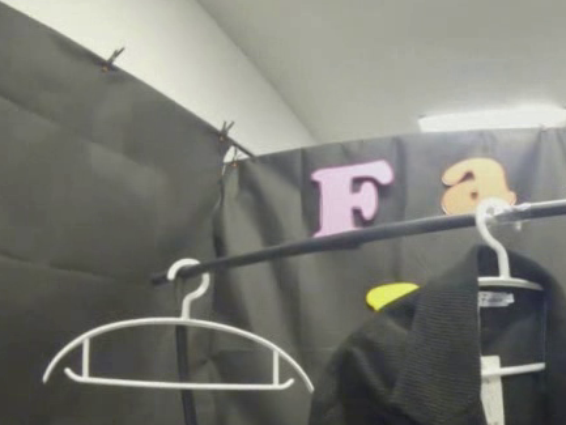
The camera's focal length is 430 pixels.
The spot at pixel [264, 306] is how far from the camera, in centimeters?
129.3 cm
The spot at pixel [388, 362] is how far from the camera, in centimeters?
30.5 cm
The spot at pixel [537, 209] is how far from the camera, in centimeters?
38.7 cm
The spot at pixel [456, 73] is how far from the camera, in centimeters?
230.9 cm
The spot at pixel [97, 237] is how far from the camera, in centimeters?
104.3 cm
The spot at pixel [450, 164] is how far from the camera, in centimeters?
129.8 cm
